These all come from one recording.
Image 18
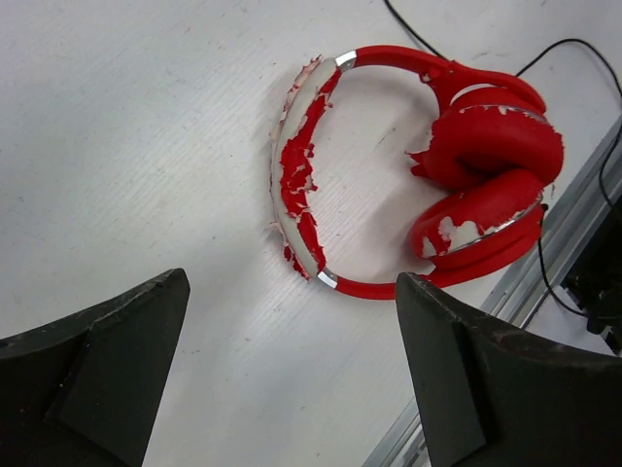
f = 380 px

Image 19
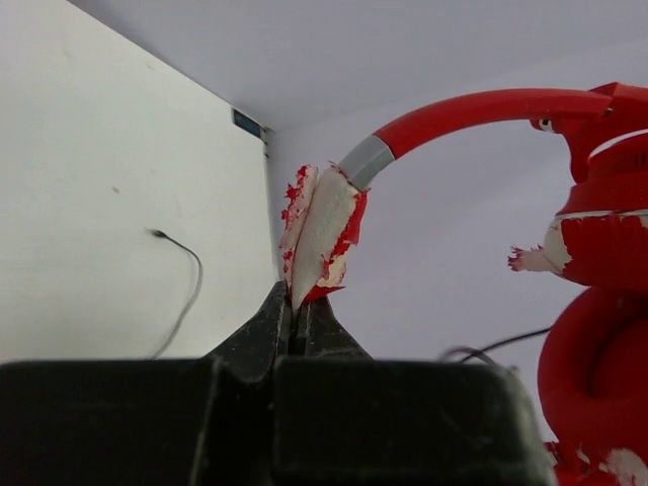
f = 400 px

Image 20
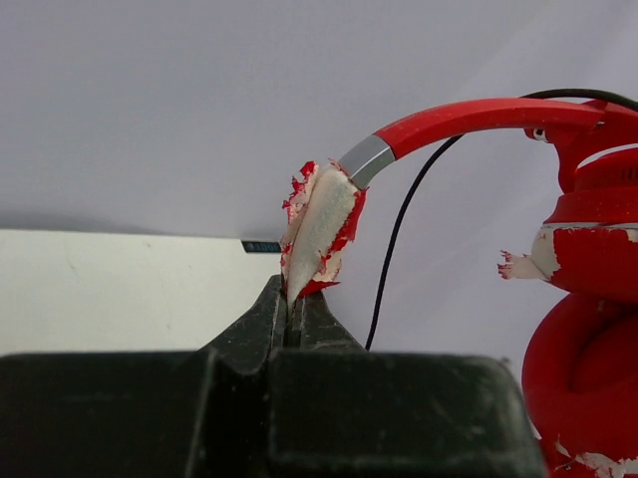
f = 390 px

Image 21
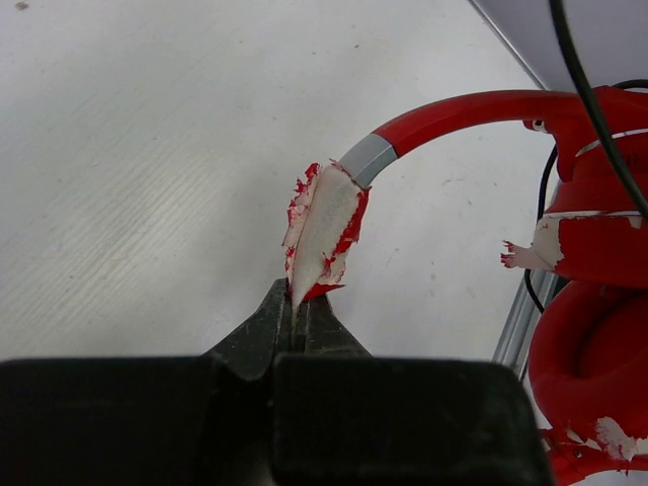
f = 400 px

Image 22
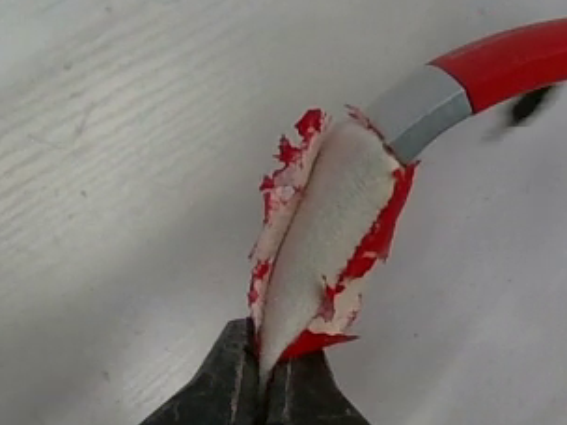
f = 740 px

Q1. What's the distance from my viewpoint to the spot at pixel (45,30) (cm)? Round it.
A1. Approximately 24 cm

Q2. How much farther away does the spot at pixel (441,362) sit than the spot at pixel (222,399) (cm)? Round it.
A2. Approximately 19 cm

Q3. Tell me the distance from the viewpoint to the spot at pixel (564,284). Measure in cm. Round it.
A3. Approximately 33 cm

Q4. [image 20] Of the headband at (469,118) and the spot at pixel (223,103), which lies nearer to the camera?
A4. The headband at (469,118)

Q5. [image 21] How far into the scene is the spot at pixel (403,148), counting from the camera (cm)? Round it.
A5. Approximately 11 cm

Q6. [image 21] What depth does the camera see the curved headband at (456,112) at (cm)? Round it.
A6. Approximately 11 cm

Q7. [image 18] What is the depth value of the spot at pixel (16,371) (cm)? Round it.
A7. Approximately 6 cm

